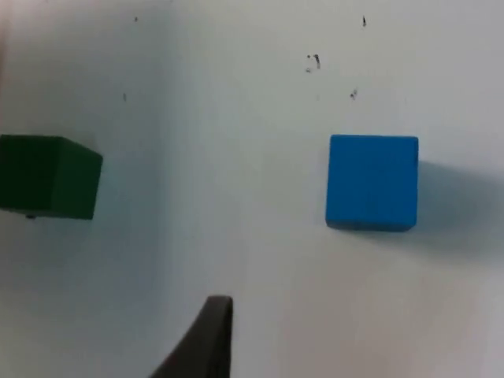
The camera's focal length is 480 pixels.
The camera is 12.4 inches above the tabletop.
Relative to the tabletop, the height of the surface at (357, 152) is 2.0 inches.
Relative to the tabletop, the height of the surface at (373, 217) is 2.0 inches.
